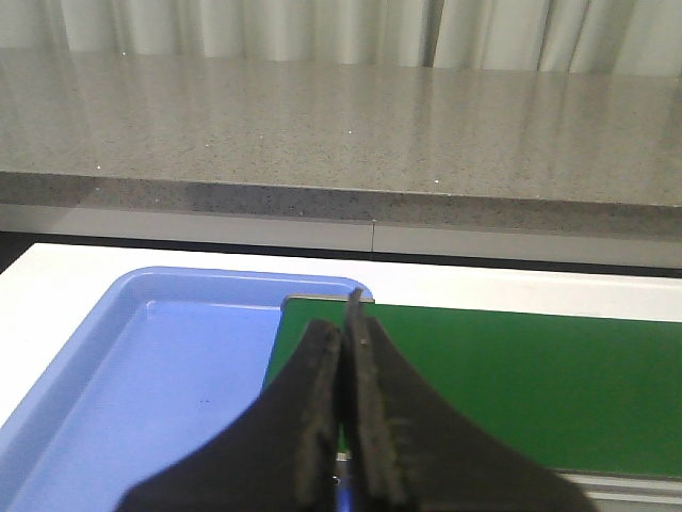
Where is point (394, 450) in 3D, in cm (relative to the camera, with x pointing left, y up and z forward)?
(-0.7, -2.8, 6.7)

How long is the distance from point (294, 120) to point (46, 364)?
0.465 meters

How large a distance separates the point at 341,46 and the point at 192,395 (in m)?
0.810

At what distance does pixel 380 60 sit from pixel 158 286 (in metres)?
0.717

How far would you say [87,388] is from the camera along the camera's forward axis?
441 millimetres

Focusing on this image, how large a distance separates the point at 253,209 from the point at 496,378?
337mm

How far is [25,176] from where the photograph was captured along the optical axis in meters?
0.599

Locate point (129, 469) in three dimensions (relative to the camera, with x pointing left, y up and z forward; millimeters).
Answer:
(153, -171, 379)

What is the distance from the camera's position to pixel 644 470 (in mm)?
316

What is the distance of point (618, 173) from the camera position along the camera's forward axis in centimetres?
63.7

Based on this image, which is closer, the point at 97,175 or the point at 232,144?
the point at 97,175

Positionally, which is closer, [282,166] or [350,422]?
[350,422]

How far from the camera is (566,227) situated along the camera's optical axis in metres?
0.589

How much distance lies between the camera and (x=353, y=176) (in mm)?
613

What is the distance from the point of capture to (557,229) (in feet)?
1.939

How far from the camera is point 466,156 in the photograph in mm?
675

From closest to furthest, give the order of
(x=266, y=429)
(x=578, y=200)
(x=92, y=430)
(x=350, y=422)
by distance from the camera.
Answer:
(x=266, y=429)
(x=350, y=422)
(x=92, y=430)
(x=578, y=200)

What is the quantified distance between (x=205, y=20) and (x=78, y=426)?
0.853 metres

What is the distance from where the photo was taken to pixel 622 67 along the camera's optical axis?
104.9cm

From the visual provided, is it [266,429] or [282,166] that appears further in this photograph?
[282,166]

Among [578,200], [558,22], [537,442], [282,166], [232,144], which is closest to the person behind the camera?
[537,442]

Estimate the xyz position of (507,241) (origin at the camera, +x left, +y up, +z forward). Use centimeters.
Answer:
(-19.3, -1.1, 61.1)

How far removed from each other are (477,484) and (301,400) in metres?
0.031
